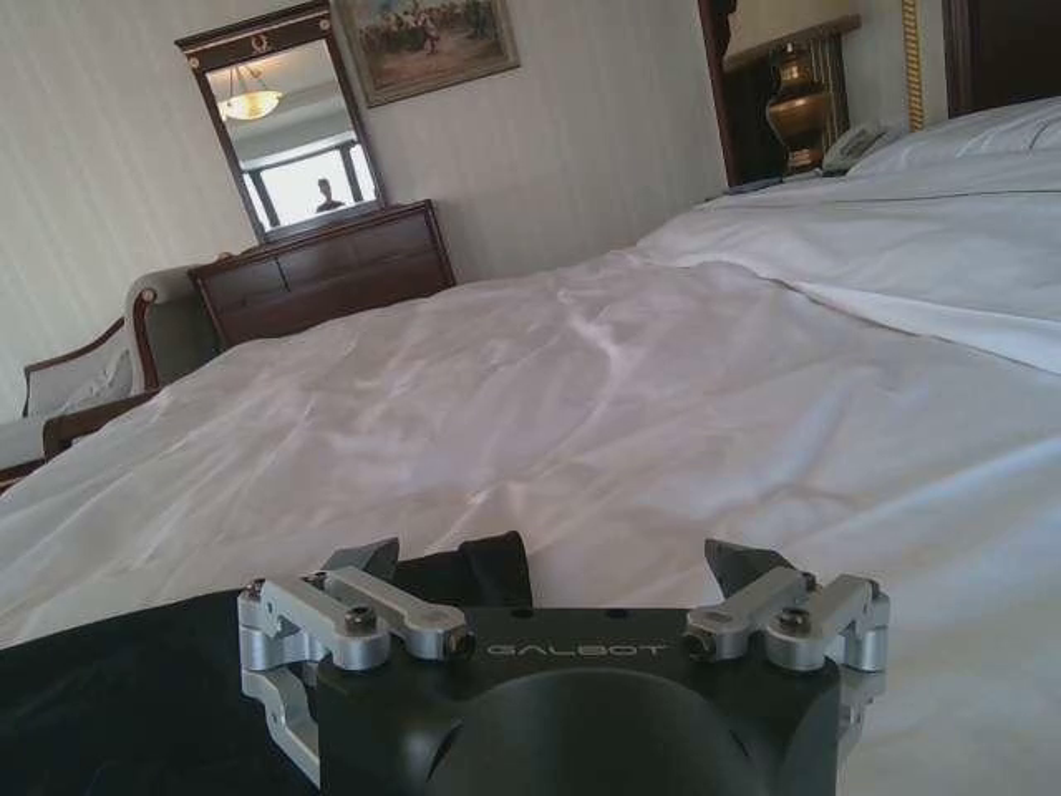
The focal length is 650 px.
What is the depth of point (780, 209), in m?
1.001
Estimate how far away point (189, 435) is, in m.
0.881
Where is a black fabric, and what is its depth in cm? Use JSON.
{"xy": [126, 703], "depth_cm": 31.7}
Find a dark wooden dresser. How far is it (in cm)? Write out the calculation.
Location: (385, 257)
Opposite edges: (209, 310), (441, 242)
Size in pixels = sqrt((441 - 209)^2 + (310 - 242)^2) = 242 px
Actual size: about 111.6 cm
Distance from the camera = focal length * actual size / size in pixels = 650 * 111.6 / 242 = 299.8 cm
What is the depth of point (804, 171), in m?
2.254
